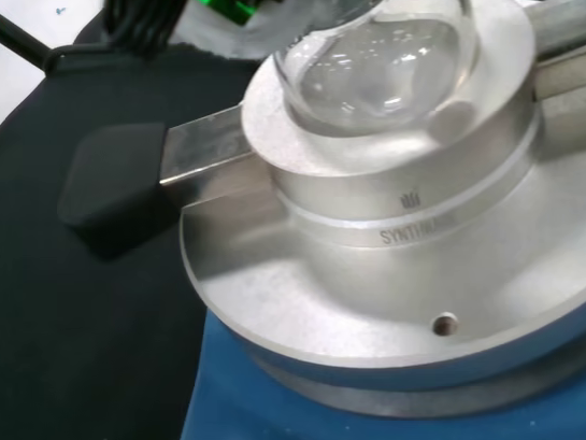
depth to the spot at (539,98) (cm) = 17
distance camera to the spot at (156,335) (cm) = 30
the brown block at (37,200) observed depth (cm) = not visible
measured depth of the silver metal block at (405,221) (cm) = 16
